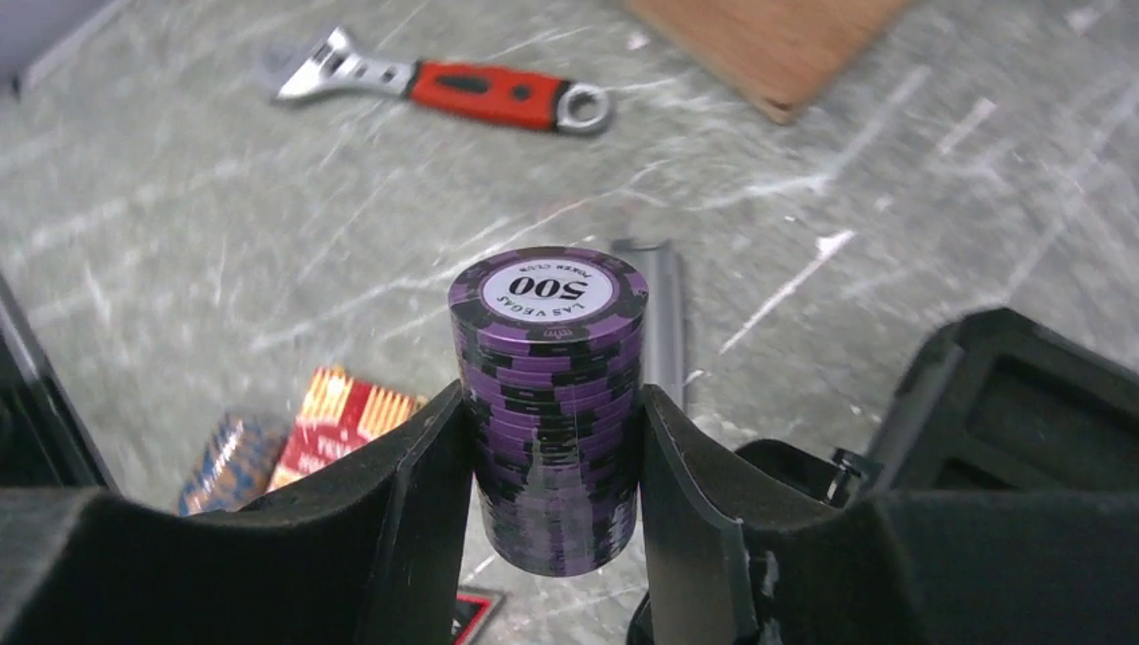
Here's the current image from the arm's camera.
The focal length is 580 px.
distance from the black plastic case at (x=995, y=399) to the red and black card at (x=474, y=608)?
0.275 meters
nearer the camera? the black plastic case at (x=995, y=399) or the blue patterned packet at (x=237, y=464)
the black plastic case
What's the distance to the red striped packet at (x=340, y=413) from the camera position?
0.326 meters
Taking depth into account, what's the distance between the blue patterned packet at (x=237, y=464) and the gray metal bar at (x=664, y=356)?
0.239 meters
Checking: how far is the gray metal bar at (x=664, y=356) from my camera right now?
0.315 meters
